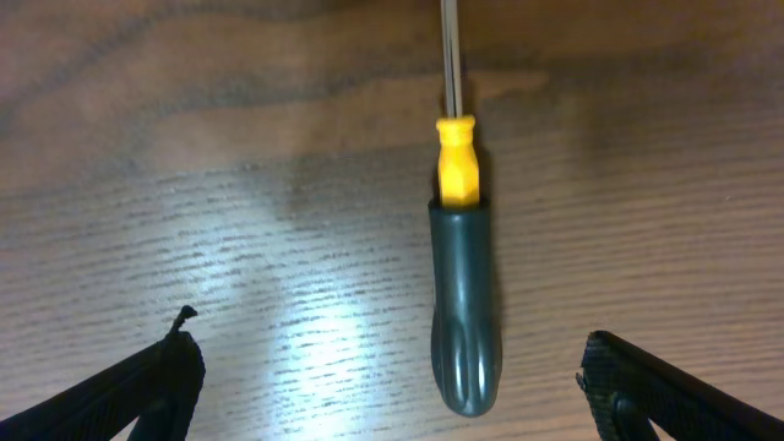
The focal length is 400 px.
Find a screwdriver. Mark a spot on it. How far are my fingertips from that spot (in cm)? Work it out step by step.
Where the fingertips would meet: at (387, 364), depth ≈ 9.5 cm
Screwdriver: at (467, 331), depth ≈ 12.0 cm
Ahead = object depth − fingertip depth = 12.0 − 9.5 = 2.5 cm
Right of the fingertips ≈ 2.4 cm
Down from the fingertips ≈ -0.1 cm
Straight-line distance = √(ahead² + right² + down²) = √(2.5² + 2.4² + (-0.1)²) = 3.5 cm
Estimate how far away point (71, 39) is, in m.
0.11
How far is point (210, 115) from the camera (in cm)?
11.5
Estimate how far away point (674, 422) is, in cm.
6.4
